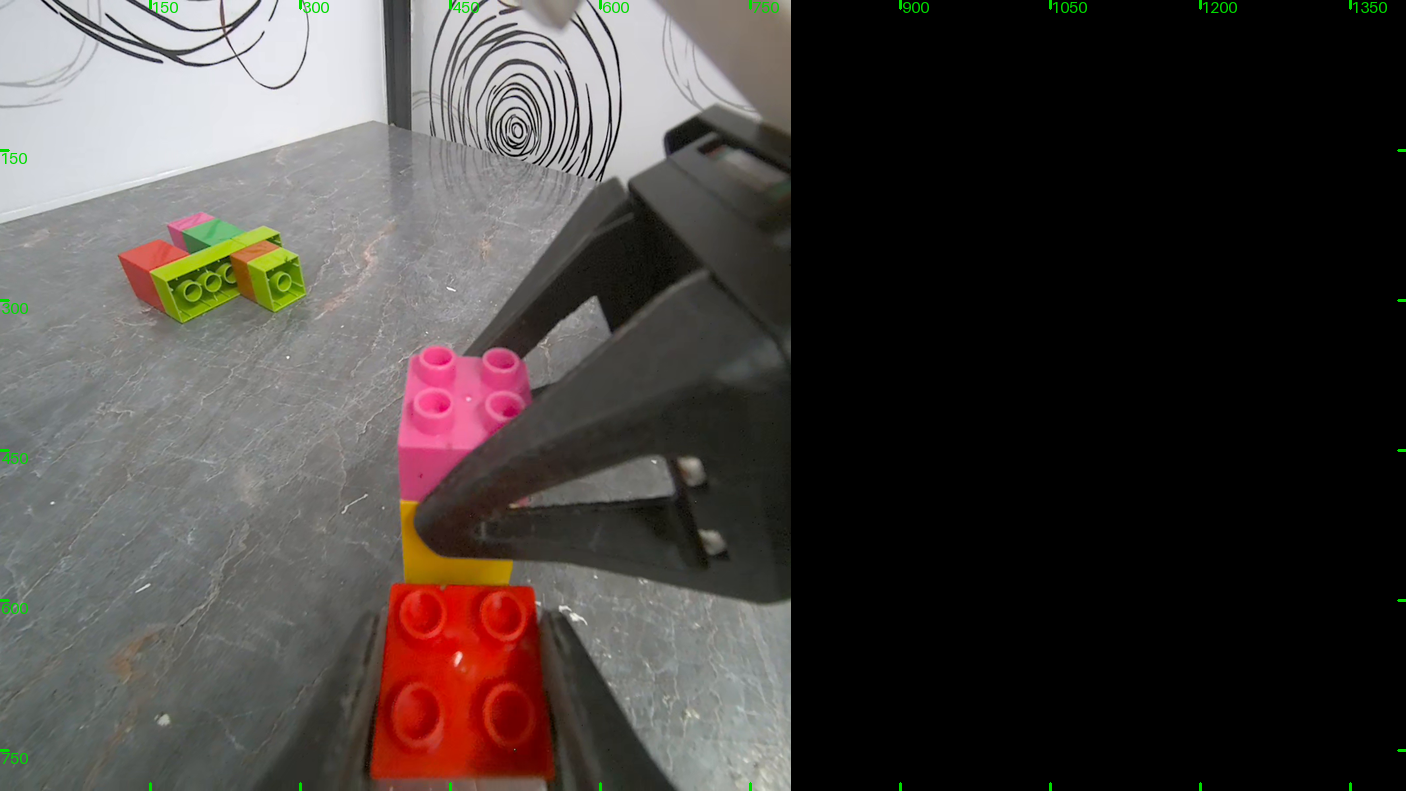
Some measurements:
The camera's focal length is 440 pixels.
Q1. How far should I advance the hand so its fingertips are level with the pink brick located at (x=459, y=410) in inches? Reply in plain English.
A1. 1 inch in the pointing direction.

